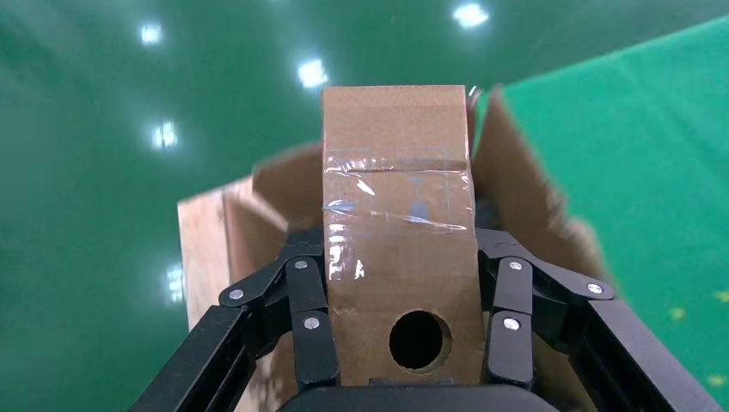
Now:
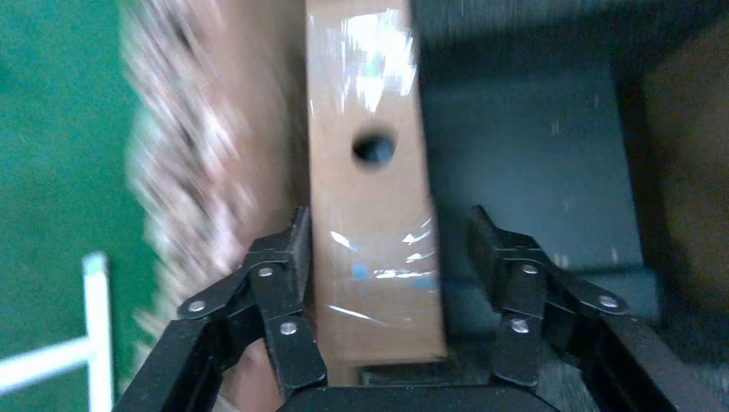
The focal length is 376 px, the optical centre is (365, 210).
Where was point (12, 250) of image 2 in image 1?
out of view
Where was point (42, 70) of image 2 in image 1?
[92, 301]
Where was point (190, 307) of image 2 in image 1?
on the gripper
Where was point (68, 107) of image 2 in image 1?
[110, 324]
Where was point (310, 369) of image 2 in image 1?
on the gripper
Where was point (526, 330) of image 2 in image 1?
on the gripper
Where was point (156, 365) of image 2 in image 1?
on the gripper
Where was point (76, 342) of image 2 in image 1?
out of view
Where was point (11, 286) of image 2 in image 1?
out of view
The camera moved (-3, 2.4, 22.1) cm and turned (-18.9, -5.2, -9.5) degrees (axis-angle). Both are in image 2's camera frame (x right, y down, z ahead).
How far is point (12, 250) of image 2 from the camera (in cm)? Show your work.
In image 1: out of view, so can't triangulate
Estimated depth ≈ 39.4 cm
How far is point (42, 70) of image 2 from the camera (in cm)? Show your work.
In image 1: (92, 301)
Lens distortion: small
Without the rotation = (92, 301) rotated by (18.9, 5.2, 9.5) degrees = (142, 133)
Disparity in x = 142 - 42 = 100 px
Pixels from centre = 142 - 365 = -223 px
Depth = (focal length * move right - pixels from centre * move ahead) / disparity = (376 * (-3) - (-223) * 22.1) / 100 = (-1128 - (-4928.3)) / 100 = 3800.3 / 100 = 38.0 cm
